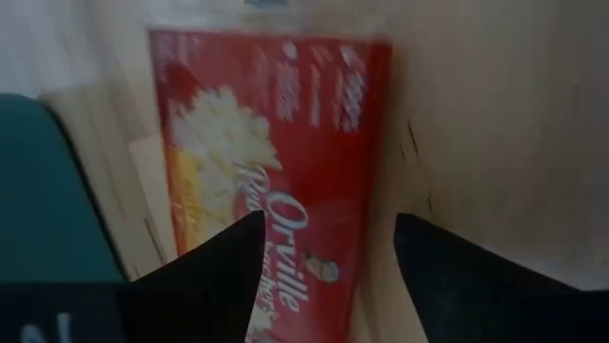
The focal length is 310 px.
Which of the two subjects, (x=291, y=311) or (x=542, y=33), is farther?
(x=291, y=311)

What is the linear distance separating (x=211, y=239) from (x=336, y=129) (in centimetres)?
4.9

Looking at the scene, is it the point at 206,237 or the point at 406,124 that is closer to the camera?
the point at 406,124

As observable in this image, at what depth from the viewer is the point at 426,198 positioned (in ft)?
0.351

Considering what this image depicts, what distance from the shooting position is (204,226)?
0.467 ft

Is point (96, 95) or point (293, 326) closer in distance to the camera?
point (293, 326)

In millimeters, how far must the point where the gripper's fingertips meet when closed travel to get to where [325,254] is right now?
13

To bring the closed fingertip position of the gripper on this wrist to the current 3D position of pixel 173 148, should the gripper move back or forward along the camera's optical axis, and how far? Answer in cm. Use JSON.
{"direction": "forward", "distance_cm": 2.7}

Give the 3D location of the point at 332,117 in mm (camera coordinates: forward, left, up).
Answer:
(96, -8, 18)

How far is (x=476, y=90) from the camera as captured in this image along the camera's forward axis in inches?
3.55

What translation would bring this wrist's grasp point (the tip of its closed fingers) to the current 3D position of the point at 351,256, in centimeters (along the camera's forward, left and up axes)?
(0.4, -0.6, -1.1)

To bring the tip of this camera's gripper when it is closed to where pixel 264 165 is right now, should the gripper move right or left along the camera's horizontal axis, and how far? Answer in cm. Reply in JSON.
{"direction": "left", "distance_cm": 2.6}

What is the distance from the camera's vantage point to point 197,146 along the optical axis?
128 millimetres

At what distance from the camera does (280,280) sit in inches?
5.08

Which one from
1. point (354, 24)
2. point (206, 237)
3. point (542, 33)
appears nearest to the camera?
point (542, 33)

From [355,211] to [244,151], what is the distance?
1.85 inches

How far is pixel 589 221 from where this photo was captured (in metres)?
0.085

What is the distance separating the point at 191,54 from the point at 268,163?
0.166 ft

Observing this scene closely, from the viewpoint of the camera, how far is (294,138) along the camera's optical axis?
4.11 inches

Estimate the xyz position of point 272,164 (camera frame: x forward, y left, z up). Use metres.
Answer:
(0.112, 0.012, 0.004)

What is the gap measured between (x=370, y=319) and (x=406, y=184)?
6.6 centimetres

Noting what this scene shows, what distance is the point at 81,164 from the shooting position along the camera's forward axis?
0.224m

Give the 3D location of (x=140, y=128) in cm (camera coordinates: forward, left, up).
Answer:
(17.6, 9.6, 2.6)

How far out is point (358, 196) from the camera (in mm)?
104

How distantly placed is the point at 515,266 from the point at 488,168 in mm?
37

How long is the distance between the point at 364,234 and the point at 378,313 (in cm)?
3.7

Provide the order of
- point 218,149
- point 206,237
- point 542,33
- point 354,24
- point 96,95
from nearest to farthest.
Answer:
point 542,33
point 354,24
point 218,149
point 206,237
point 96,95
